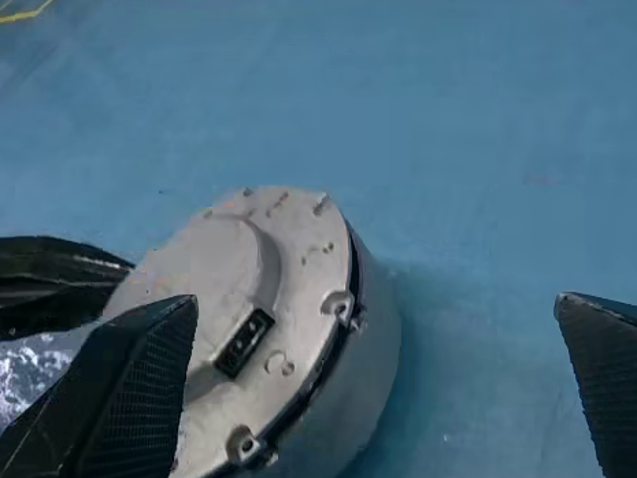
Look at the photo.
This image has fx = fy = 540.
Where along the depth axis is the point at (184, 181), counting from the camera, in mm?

295

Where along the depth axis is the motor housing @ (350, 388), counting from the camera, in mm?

133

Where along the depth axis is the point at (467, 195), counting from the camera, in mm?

201

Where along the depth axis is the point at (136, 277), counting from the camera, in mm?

159

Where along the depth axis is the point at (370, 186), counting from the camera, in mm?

228

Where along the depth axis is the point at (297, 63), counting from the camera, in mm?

314

